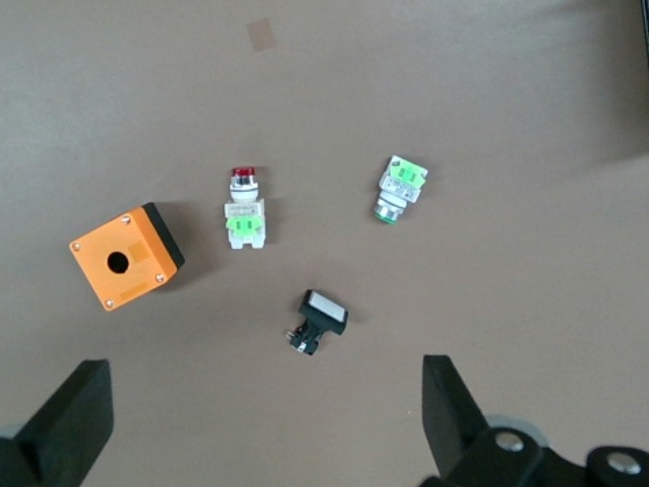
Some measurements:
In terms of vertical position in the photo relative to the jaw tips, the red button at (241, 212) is further up.
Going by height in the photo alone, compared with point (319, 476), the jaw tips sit higher.
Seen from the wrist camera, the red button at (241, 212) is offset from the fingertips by 5.2 centimeters left.
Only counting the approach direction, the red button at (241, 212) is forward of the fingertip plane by 36.5 centimeters.
